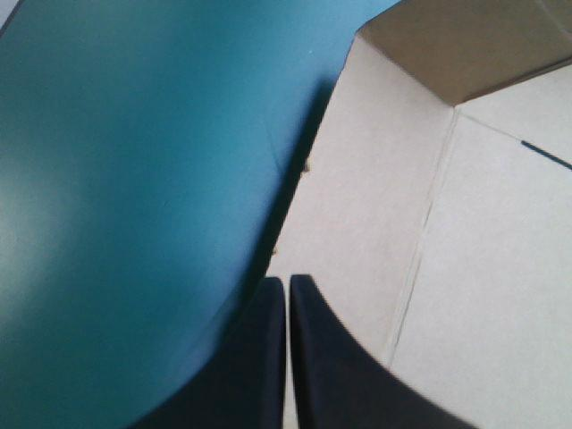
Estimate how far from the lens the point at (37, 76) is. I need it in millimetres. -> 245 mm from the camera.
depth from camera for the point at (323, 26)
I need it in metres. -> It's 0.297 m away.
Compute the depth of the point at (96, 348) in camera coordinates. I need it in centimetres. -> Close to 23.4 cm.
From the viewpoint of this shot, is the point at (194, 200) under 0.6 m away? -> Yes
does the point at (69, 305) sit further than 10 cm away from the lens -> Yes
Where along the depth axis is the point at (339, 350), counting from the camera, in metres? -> Its depth is about 0.080 m.
